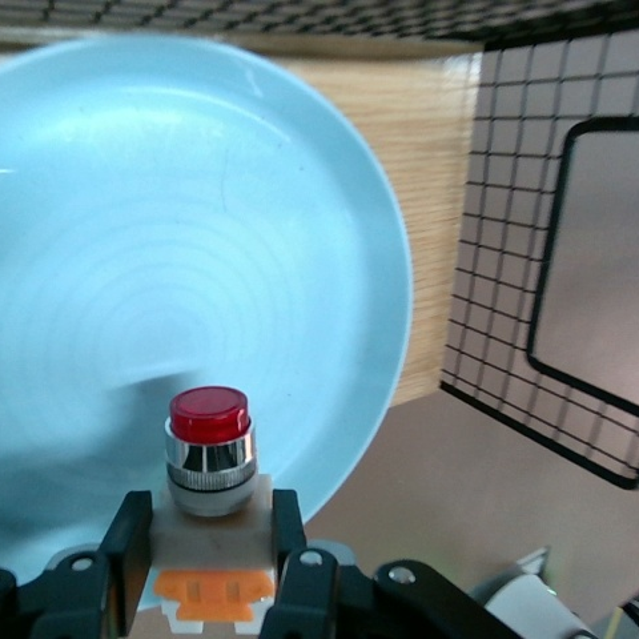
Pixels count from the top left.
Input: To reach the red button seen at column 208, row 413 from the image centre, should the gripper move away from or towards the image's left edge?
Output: towards
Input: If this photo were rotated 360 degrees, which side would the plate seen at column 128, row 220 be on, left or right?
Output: left
